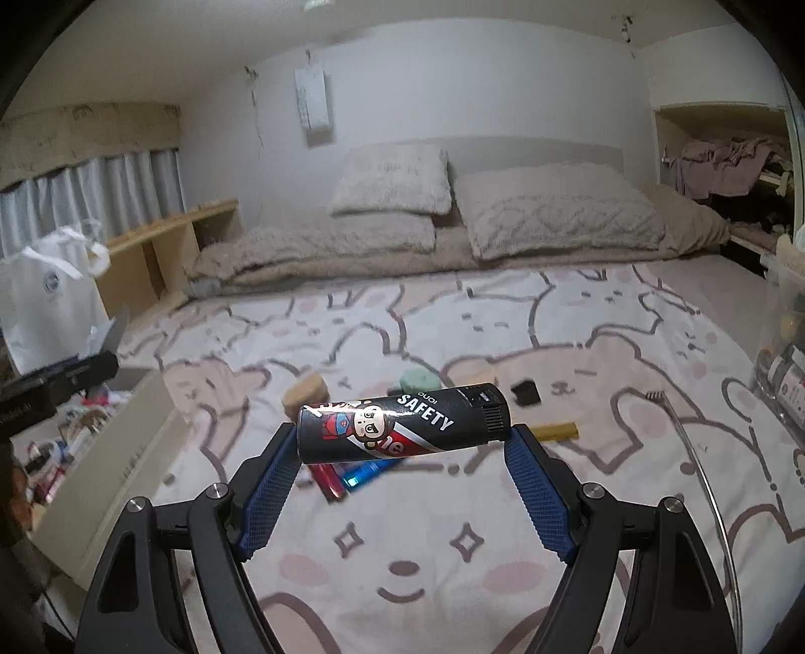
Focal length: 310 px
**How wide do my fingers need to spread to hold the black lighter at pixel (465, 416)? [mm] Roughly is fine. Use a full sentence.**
Side to side, the width of the black lighter at pixel (465, 416) is about 23 mm.

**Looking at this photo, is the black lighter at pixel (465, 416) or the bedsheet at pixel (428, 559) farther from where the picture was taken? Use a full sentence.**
Depth comparison of the black lighter at pixel (465, 416) and the bedsheet at pixel (428, 559): the farther is the bedsheet.

